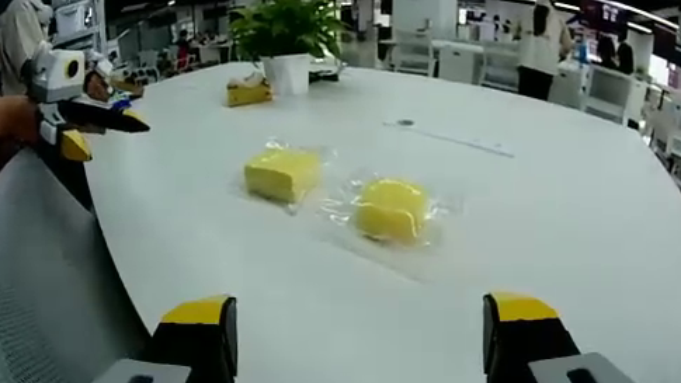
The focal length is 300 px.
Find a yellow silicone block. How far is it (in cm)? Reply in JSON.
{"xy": [392, 205], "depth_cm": 31.0}
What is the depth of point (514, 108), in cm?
79.8
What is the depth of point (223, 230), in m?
0.328
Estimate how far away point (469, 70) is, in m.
2.902
